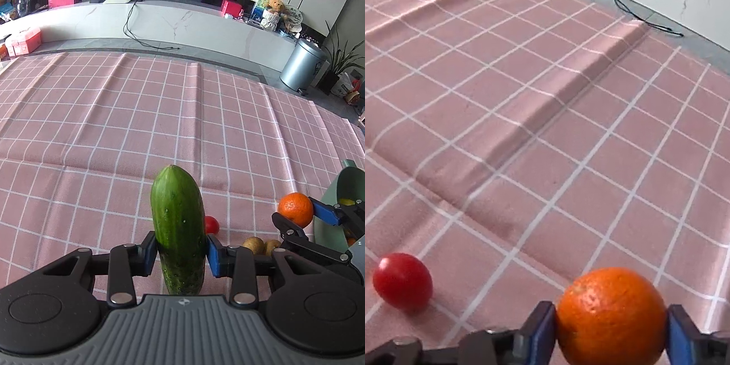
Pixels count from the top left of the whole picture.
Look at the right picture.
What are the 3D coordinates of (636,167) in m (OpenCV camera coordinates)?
(0.062, -0.011, 0.295)

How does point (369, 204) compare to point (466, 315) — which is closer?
point (466, 315)

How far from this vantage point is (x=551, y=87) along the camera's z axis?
0.33 metres

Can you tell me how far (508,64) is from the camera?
345 mm

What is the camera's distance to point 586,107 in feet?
1.07

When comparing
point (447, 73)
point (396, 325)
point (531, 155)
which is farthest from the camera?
point (447, 73)

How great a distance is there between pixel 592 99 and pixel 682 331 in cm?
25.8

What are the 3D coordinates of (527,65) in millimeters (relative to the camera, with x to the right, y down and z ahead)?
(-18, -99, 349)

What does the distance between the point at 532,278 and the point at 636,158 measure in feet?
0.42

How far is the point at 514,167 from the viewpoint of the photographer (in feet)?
0.88

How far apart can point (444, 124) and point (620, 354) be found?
20.9 centimetres

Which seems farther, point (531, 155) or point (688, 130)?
point (688, 130)

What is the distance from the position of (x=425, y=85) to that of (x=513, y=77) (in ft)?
0.23

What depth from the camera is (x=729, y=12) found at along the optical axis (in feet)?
4.41

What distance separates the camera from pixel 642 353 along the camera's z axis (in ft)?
0.37

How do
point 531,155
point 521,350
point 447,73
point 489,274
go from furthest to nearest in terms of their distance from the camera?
point 447,73 > point 531,155 > point 489,274 > point 521,350

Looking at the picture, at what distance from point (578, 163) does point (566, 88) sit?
0.08 m

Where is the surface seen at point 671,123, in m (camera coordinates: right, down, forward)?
(0.102, -0.051, 0.341)

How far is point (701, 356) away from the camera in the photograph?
0.09 m

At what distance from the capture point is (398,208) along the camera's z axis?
230mm

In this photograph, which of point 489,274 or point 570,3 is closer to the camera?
point 489,274

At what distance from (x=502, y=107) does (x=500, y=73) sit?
0.143 feet

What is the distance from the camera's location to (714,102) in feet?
1.25
